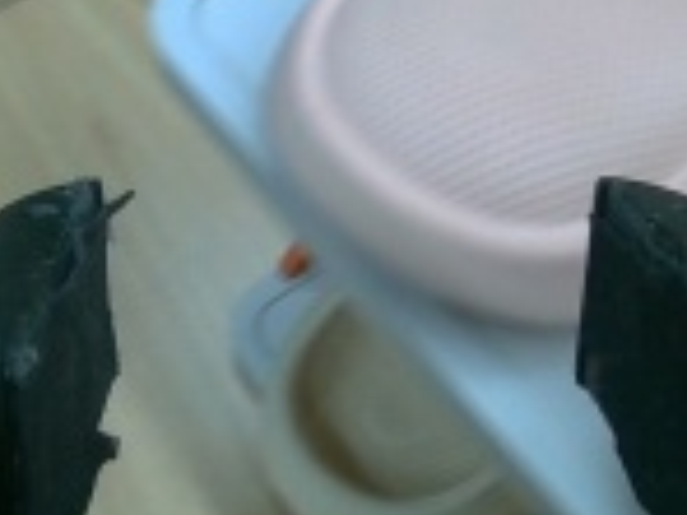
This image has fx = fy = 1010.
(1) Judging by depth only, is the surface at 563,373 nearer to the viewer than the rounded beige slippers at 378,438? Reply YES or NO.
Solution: YES
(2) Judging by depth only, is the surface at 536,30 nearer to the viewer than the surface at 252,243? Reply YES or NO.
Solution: YES
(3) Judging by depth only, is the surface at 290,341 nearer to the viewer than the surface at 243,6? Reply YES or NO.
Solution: NO
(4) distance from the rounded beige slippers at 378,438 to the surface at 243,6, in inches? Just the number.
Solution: 5.4
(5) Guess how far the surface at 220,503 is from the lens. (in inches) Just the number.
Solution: 13.2
